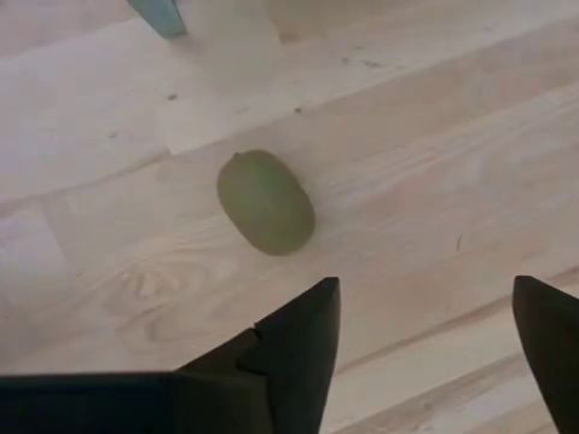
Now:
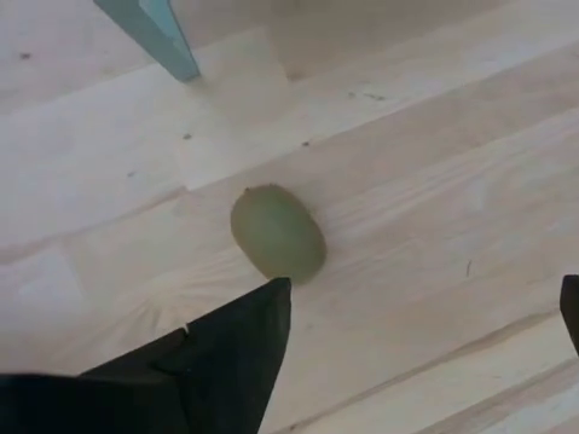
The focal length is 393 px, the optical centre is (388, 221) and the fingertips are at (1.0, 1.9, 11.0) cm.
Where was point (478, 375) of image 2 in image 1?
[465, 348]
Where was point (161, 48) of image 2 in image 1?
[144, 3]
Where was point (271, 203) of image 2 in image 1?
[260, 171]
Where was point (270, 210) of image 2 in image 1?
[259, 178]
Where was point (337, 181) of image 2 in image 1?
[329, 150]
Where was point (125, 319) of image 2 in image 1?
[108, 284]
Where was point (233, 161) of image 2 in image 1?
[221, 125]
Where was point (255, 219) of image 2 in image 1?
[243, 187]
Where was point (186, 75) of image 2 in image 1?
[171, 32]
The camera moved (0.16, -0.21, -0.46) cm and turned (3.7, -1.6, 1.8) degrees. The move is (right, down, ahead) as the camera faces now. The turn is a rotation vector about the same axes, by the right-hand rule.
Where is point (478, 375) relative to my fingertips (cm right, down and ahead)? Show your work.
Match in image 1: (465, 348)
Lens distortion: small
Without the rotation = (465, 348) rotated by (-3.7, 1.6, -1.8) degrees = (483, 375)
Parallax in x = 483 − 478 = 5 px, too small to triangulate
Estimated depth ≈ 31.2 cm
Right of the camera = (x − centre x) × depth ÷ focal length = (478 − 388) × 31.2 ÷ 393 = 7.1 cm
Down from the camera = (y − centre y) × depth ÷ focal length = (375 − 221) × 31.2 ÷ 393 = 12.2 cm
From the fingertips = (right, down, depth) − fingertips = (7.1, 12.2, 31.2) − (1.0, 1.9, 11.0) = (6.1, 10.3, 20.2) cm
Would the fingertips close on that exact spot? no
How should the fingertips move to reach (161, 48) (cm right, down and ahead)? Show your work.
Match in image 1: (144, 3)
Lens distortion: small
Without the rotation = (144, 3) rotated by (-3.7, 1.6, -1.8) degrees = (160, 45)
Parallax in y = 45 − 48 = -3 px, too small to triangulate
Estimated depth ≈ 22.4 cm
Right of the camera ≈ -13.1 cm
Down from the camera ≈ -10.0 cm
From the fingertips = (right, down, depth) − fingertips = (-13.1, -10.0, 22.4) − (1.0, 1.9, 11.0) = (-14.1, -11.9, 11.4) cm
Would the fingertips close on that exact spot? no
